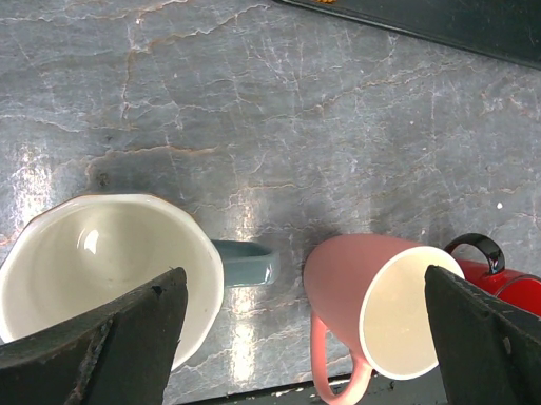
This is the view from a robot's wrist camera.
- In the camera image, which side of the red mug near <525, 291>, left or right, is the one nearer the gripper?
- left
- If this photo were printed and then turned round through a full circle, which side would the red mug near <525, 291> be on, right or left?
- right
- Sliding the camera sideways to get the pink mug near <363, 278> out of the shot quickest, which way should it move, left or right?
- left
